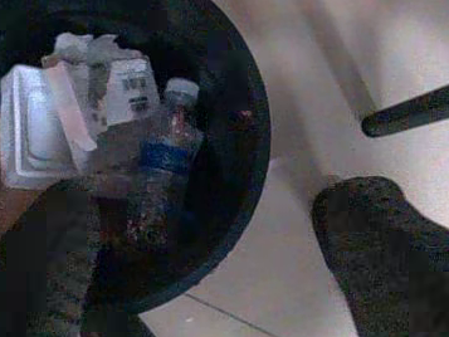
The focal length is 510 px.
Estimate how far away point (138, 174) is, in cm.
50.7
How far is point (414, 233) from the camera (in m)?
0.08
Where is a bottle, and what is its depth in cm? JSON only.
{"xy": [171, 146], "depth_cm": 49.7}
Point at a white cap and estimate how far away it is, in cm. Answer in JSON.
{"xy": [180, 86], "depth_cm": 49.9}
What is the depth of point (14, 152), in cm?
46.0
